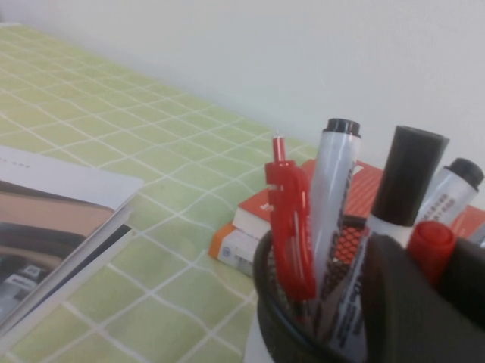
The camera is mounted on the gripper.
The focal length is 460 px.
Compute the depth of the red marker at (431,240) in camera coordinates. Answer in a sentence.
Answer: I'd say 11.0 cm.
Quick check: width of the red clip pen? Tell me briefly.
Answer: roughly 1.4 cm
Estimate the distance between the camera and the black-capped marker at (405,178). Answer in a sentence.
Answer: It's 14.7 cm away.
